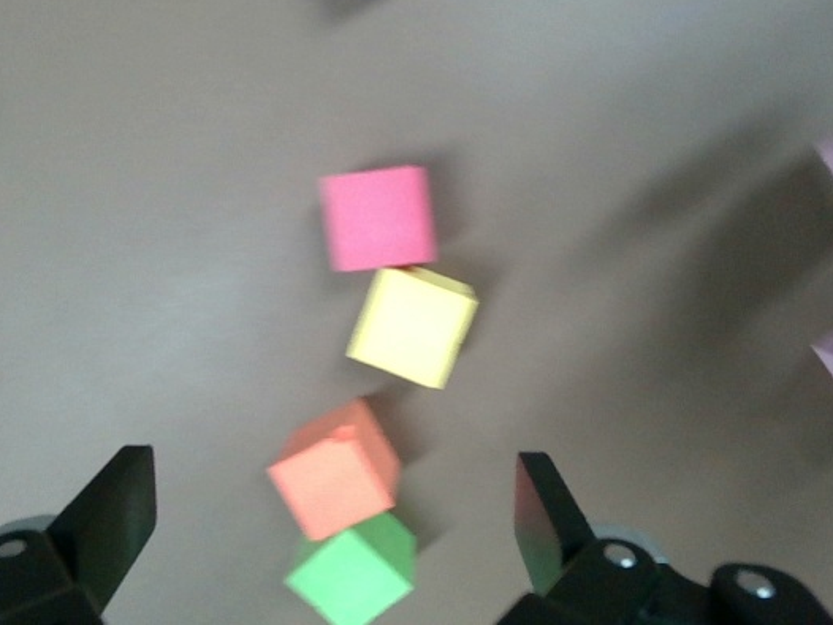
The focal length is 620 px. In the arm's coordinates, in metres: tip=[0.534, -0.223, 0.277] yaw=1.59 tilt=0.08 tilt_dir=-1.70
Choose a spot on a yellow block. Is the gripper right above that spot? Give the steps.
Yellow block: at (418, 312)
Where the gripper would land: (388, 322)
Offset right in the image: about 0.019 m
Offset up in the image: about 0.006 m
Image right, in the arm's axes = (cos(yaw), sin(yaw)) = (cos(1.59), sin(1.59)) = (-0.019, 1.000)
Image up, in the arm's axes = (-sin(yaw), cos(yaw)) = (-1.000, -0.019)
Move = offset right * image right + offset up * image up = 0.019 * (-0.019, 1.000) + 0.006 * (-1.000, -0.019) = (-0.006, 0.019) m
Goal = tip + move = (0.534, -0.223) + (-0.006, 0.019) = (0.528, -0.204) m
Distance to move = sqrt((-0.006)^2 + 0.019^2) = 0.01992 m
Lined up (within 0.02 m)? 0.01992 < 0.02, so yes
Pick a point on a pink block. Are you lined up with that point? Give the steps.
Pink block: at (379, 222)
Where the gripper would land: (388, 322)
Offset right in the image: about -0.005 m
Offset up in the image: about 0.063 m
Image right, in the arm's axes = (cos(yaw), sin(yaw)) = (cos(1.59), sin(1.59)) = (-0.019, 1.000)
Image up, in the arm's axes = (-sin(yaw), cos(yaw)) = (-1.000, -0.019)
Move = offset right * image right + offset up * image up = -0.005 * (-0.019, 1.000) + 0.063 * (-1.000, -0.019) = (-0.063, -0.006) m
Goal = tip + move = (0.534, -0.223) + (-0.063, -0.006) = (0.471, -0.229) m
Distance to move = sqrt((-0.063)^2 + (-0.006)^2) = 0.063 m
Lined up (within 0.02 m)? 0.063 >= 0.02, so no
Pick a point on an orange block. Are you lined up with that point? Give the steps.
Orange block: at (333, 473)
Where the gripper would land: (388, 322)
Offset right in the image: about -0.037 m
Offset up in the image: about -0.100 m
Image right, in the arm's axes = (cos(yaw), sin(yaw)) = (cos(1.59), sin(1.59)) = (-0.019, 1.000)
Image up, in the arm's axes = (-sin(yaw), cos(yaw)) = (-1.000, -0.019)
Move = offset right * image right + offset up * image up = -0.037 * (-0.019, 1.000) + (-0.100) * (-1.000, -0.019) = (0.101, -0.035) m
Goal = tip + move = (0.534, -0.223) + (0.101, -0.035) = (0.635, -0.258) m
Distance to move = sqrt(0.101^2 + (-0.035)^2) = 0.107 m
Lined up (within 0.02 m)? 0.107 >= 0.02, so no
